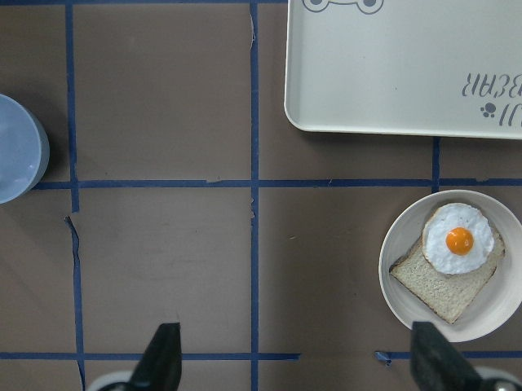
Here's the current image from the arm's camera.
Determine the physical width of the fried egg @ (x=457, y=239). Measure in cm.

9.2 cm

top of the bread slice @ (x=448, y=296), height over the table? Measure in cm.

2.2 cm

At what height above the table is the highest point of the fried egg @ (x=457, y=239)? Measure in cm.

3.3 cm

